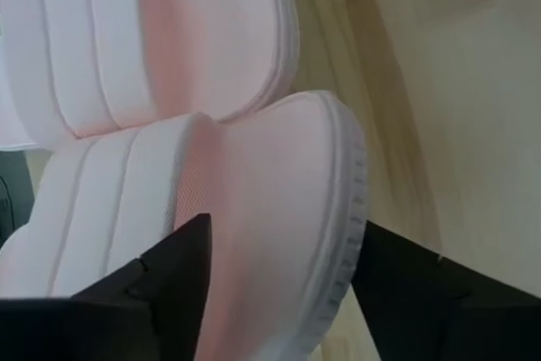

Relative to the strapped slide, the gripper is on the right.
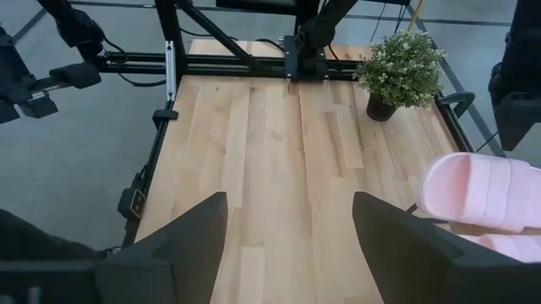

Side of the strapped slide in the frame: right.
